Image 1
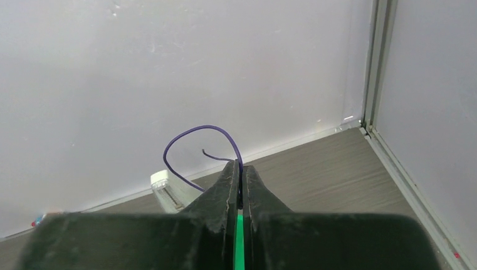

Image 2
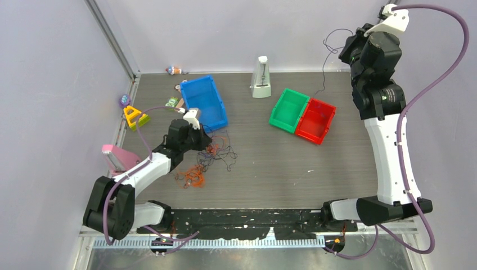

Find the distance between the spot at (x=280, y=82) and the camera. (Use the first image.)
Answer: 0.610 meters
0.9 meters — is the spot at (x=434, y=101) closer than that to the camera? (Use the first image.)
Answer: yes
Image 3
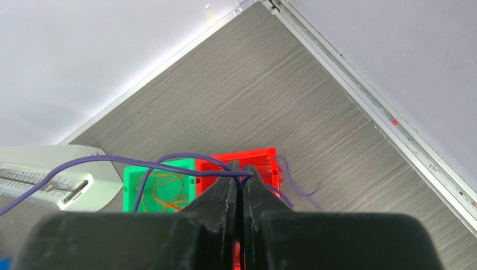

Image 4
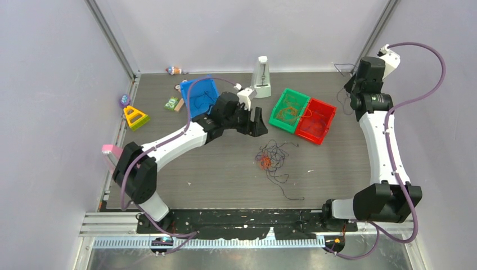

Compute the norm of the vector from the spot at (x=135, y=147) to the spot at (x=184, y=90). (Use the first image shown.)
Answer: 0.210 meters
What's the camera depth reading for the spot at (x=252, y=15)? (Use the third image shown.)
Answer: 0.535 meters
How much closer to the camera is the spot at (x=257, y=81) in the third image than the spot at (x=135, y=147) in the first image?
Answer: 0.179 meters
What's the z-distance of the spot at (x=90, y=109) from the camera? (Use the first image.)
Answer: 0.574 meters
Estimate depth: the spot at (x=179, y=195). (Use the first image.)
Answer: 0.565 meters
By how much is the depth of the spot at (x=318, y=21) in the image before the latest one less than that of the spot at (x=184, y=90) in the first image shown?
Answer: 0.099 meters
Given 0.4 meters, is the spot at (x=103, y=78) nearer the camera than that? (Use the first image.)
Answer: no
